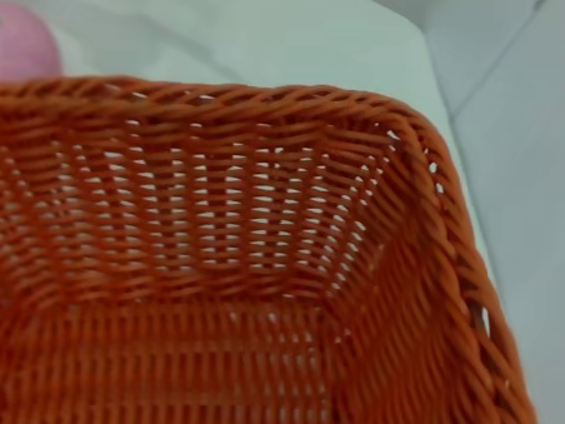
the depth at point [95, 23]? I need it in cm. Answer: Approximately 49.7 cm.
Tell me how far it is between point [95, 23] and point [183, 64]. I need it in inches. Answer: Approximately 2.3 in.
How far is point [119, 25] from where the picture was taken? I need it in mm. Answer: Approximately 506 mm.
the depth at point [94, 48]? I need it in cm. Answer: Approximately 47.6 cm.
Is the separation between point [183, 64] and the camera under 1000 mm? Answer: Yes.
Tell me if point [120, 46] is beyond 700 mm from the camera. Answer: No.
